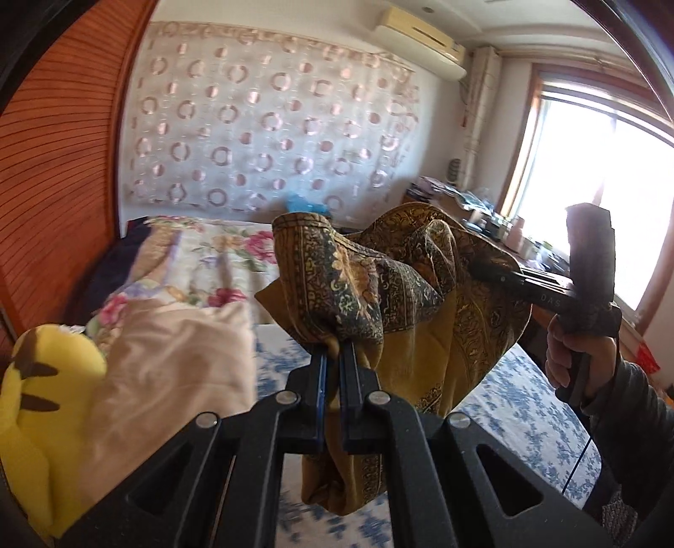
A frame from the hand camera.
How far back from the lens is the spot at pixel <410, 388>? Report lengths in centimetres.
About 15.1 cm.
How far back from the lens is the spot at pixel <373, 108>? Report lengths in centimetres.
About 171.1 cm.
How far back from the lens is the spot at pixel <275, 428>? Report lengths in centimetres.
About 6.3 cm.
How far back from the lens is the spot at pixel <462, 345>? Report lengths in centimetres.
About 19.2 cm.
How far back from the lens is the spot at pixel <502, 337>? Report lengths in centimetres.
About 20.1 cm.
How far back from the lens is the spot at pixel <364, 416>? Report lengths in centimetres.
About 7.3 cm.
